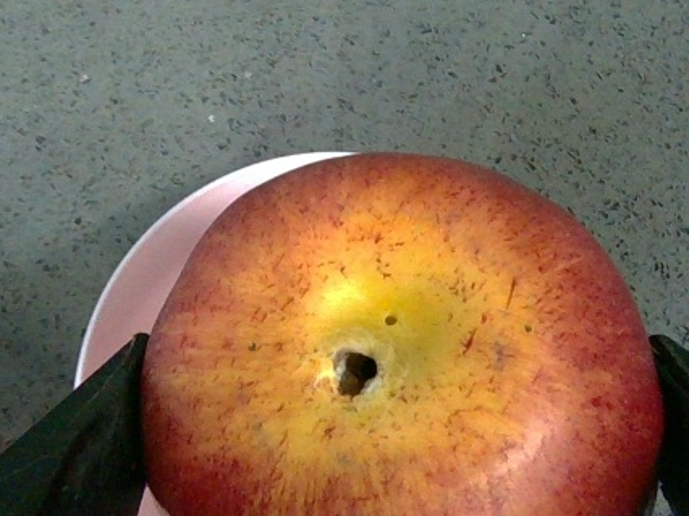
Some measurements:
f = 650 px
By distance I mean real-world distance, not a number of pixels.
From point column 384, row 408 to point column 584, row 233 it is 0.038 m.
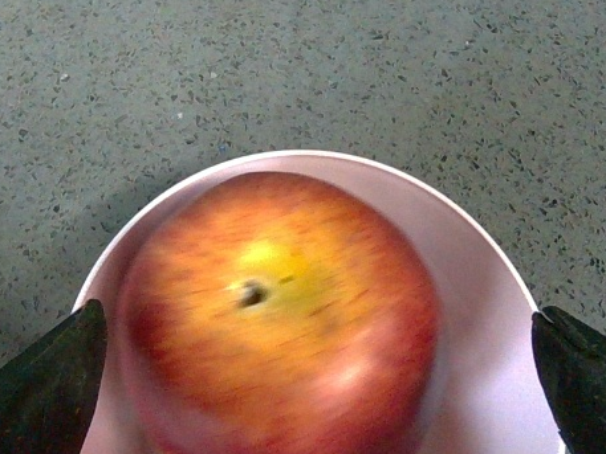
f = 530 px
From point column 527, row 238 to point column 313, row 17 it is 0.122 m.
